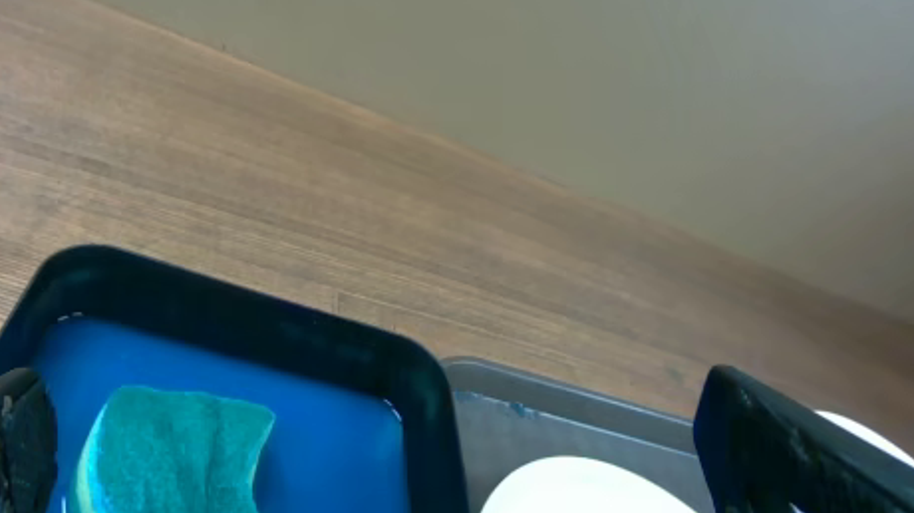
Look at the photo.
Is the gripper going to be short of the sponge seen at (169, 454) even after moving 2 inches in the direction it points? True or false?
true
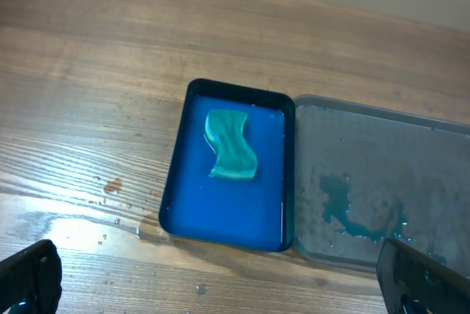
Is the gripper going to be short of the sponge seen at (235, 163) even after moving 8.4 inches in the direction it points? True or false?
true
